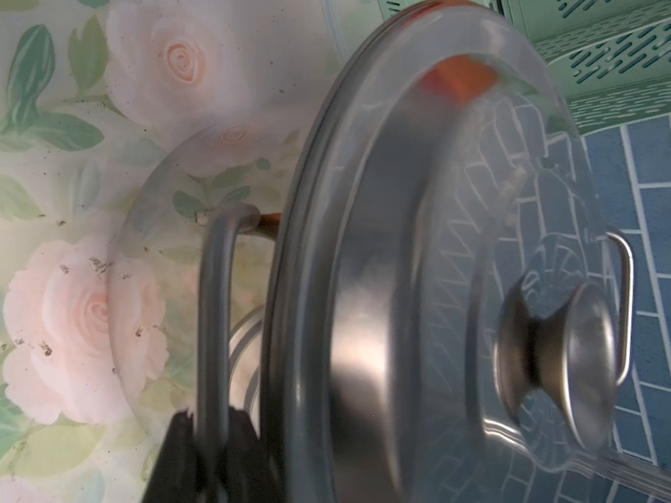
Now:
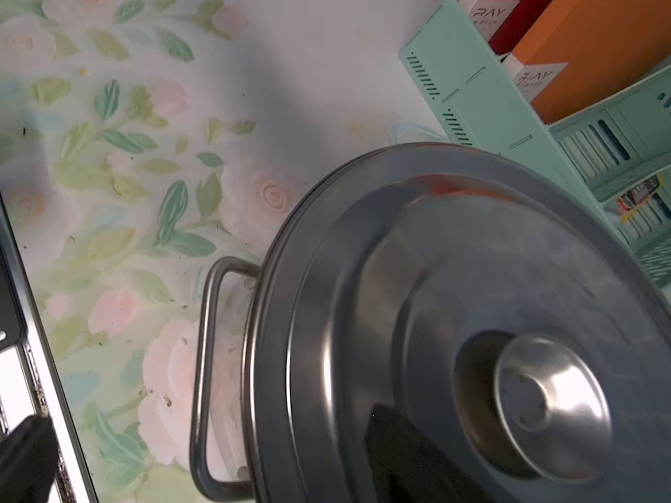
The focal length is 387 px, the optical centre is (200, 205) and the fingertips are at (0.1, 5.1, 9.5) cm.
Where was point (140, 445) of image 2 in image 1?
[11, 411]
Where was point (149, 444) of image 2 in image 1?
[24, 406]
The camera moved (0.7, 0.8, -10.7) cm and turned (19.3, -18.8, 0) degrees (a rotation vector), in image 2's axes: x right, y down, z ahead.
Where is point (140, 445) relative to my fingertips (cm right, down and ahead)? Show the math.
Match in image 1: (11, 411)
Lens distortion: small
With the camera's turn undone = (11, 411) rotated by (-19.3, 18.8, 0) degrees = (122, 583)
Shift in y = 583 - 445 = 138 px
Pixels from centre = 583 - 205 = 378 px
Depth = (focal length · move down - pixels from centre · move ahead) / shift = (387 · 0.8 - 378 · (-10.7)) / 138 = (309.6 - (-4044.6)) / 138 = 4354.2 / 138 = 31.6 cm
Right of the camera ≈ -4.9 cm
Down from the camera ≈ 18.4 cm
From the fingertips = (right, down, depth) - fingertips = (-4.9, 18.4, 31.6) - (0.1, 5.1, 9.5) = (-5.0, 13.3, 22.1) cm
If I closed now, would that point be between the fingertips? no
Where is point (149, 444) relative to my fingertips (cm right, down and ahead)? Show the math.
Match in image 1: (24, 406)
Lens distortion: small
With the camera's turn undone = (24, 406) rotated by (-19.3, 18.8, 0) degrees = (136, 580)
Shift in y = 580 - 444 = 136 px
Pixels from centre = 580 - 205 = 375 px
Depth = (focal length · move down - pixels from centre · move ahead) / shift = (387 · 0.8 - 375 · (-10.7)) / 136 = (309.6 - (-4012.5)) / 136 = 4322.1 / 136 = 31.8 cm
Right of the camera ≈ -4.2 cm
Down from the camera ≈ 18.3 cm
From the fingertips = (right, down, depth) - fingertips = (-4.2, 18.3, 31.8) - (0.1, 5.1, 9.5) = (-4.3, 13.2, 22.3) cm
If I closed now, would that point be between the fingertips? no
